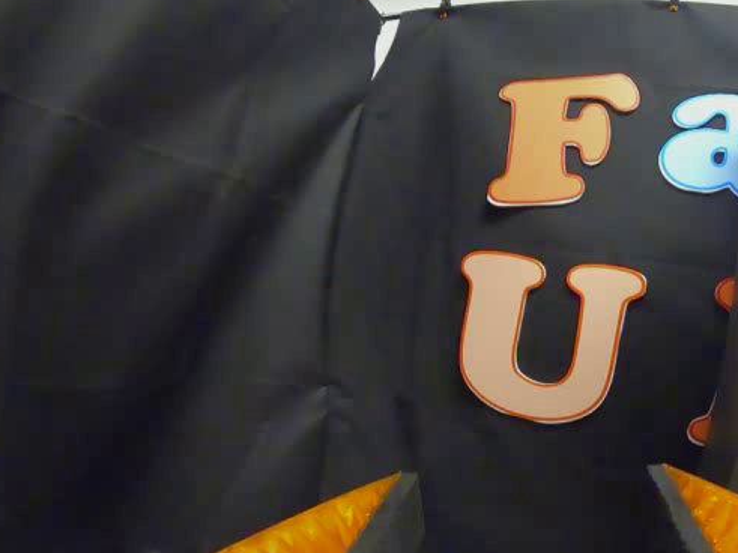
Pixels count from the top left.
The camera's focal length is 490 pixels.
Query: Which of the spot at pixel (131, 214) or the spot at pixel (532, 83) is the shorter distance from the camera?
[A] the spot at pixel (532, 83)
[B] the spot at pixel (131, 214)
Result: [B] the spot at pixel (131, 214)
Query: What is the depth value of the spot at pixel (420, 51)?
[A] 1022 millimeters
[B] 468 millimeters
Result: [A] 1022 millimeters
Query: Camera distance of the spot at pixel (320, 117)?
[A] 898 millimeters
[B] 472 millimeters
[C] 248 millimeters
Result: [A] 898 millimeters
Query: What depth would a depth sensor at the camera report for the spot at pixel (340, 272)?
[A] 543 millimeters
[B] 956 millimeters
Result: [B] 956 millimeters
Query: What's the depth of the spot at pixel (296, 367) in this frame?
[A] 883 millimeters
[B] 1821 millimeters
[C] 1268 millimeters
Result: [A] 883 millimeters
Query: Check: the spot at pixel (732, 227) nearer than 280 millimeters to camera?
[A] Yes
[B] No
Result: [B] No
